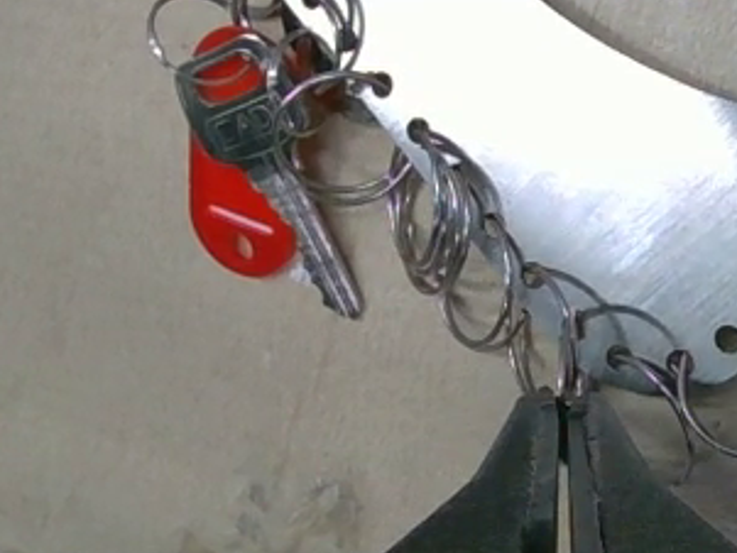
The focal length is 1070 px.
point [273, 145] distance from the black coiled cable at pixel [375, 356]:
no black coiled cable visible
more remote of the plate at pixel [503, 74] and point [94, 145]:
point [94, 145]
